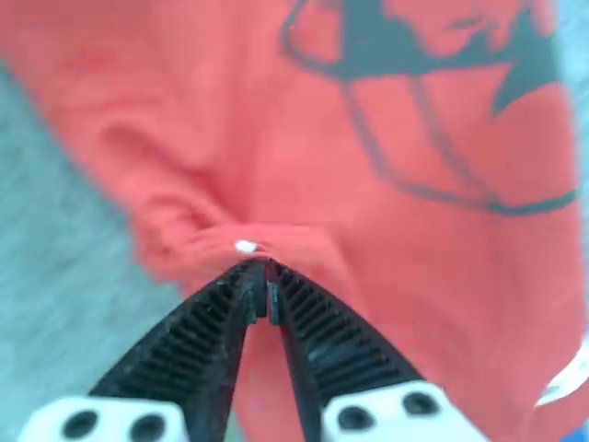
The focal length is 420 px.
Guess how far the spot at x=53, y=47 is from the lens. about 12.1 centimetres
How far into the scene is the spot at x=205, y=311, counting from the camera? about 10.5 centimetres
I'd like the distance from the camera to the spot at x=129, y=99. about 13.0 centimetres
How much depth separates the spot at x=388, y=410 from the spot at x=147, y=107? about 5.7 centimetres
